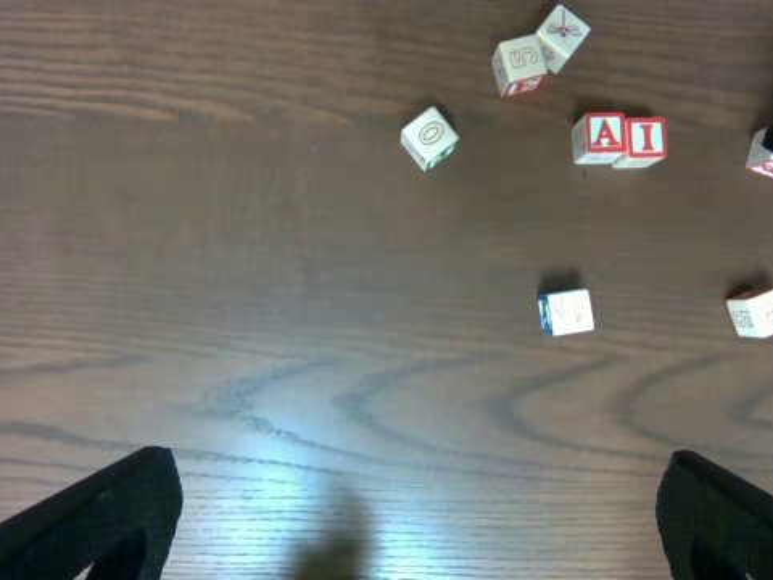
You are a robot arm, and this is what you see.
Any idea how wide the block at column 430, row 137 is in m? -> About 0.034 meters.
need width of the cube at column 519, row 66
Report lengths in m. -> About 0.036 meters.
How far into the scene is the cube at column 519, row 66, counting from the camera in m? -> About 0.379 meters.
